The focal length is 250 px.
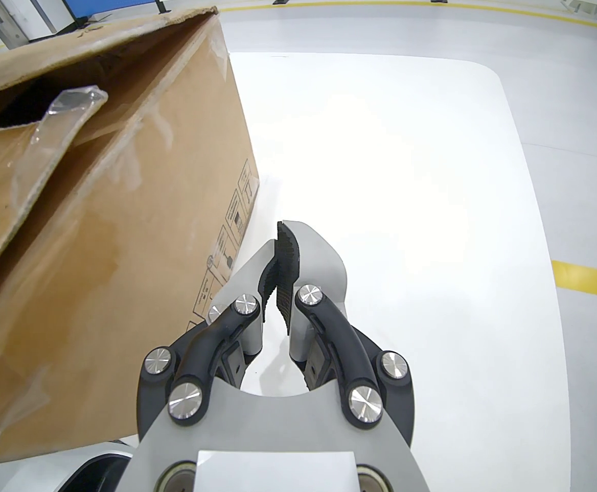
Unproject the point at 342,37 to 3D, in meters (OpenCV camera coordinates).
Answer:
(0.317, -1.544, 1.714)

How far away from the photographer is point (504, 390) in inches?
6.73

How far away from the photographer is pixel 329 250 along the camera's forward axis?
0.331 feet

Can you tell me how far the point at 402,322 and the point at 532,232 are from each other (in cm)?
16.2

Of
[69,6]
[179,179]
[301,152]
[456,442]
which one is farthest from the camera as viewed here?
[69,6]

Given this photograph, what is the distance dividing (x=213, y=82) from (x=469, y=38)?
2.277 m

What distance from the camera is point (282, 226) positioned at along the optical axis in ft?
0.369

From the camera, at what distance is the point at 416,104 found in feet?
1.097

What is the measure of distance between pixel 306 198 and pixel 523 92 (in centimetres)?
176.0

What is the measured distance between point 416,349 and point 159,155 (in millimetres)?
211

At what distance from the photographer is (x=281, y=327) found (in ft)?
0.670

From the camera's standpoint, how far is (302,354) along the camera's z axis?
3.71 inches

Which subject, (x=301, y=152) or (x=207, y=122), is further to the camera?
(x=301, y=152)

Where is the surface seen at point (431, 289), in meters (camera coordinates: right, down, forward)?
(0.108, 0.038, 0.209)

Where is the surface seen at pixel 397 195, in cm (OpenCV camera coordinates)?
(10.1, -5.2, 26.1)

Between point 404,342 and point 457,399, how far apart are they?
0.049 m

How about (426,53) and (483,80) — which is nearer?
(483,80)

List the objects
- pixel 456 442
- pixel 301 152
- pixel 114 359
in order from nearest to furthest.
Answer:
pixel 114 359 < pixel 456 442 < pixel 301 152

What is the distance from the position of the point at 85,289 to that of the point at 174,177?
0.068 metres

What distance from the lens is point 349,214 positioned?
253mm

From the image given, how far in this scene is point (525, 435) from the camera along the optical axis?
6.17 inches

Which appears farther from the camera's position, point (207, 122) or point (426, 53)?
point (426, 53)

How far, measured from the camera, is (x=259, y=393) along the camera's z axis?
0.593ft
